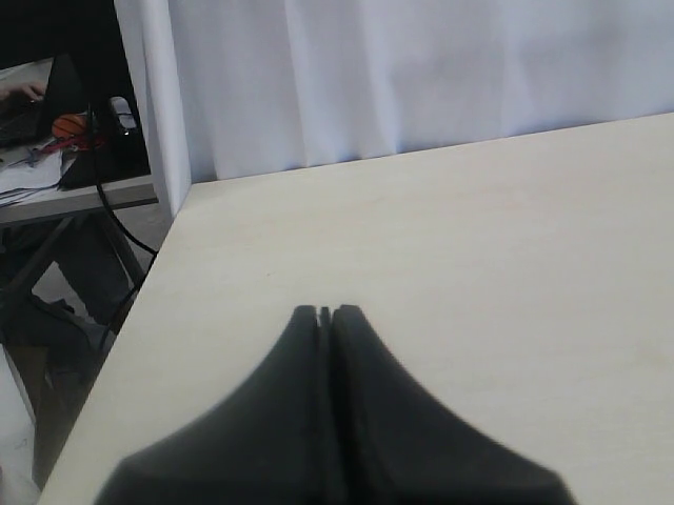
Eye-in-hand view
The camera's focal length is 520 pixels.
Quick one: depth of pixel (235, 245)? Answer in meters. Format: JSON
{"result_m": 0.541}

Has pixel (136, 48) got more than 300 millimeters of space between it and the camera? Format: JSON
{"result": true}

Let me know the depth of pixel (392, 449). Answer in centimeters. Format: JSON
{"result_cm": 6.2}

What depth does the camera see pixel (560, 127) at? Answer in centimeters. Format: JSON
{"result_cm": 63.3}

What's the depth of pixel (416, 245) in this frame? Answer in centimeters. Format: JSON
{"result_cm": 47.5}

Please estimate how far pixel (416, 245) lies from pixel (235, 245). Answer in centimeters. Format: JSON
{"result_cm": 19.1}

